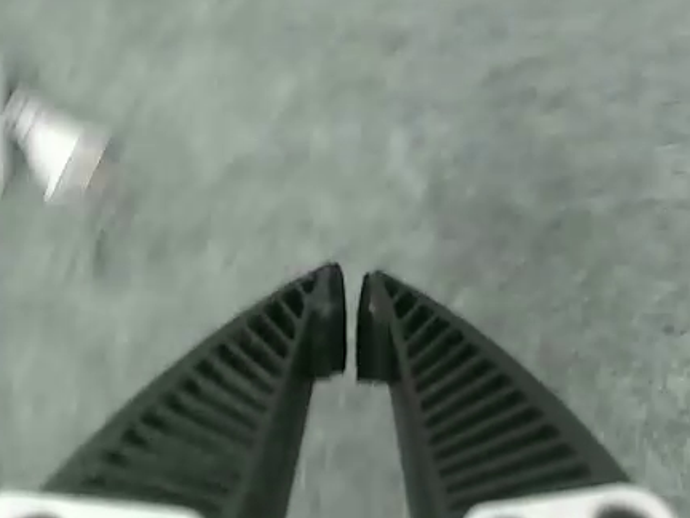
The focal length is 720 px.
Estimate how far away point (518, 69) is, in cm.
29.9
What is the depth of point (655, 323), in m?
0.28
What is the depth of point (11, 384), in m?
0.24
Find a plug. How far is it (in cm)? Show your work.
Position in the image: (64, 147)
Edge pixels: (9, 130), (98, 179)
Size in the image = √((98 − 9)² + (179 − 130)²) = 102 px
True size ≈ 3.5 cm
Depth = focal length × true size / size in the image = 720 × 3.5 / 102 = 24.7 cm
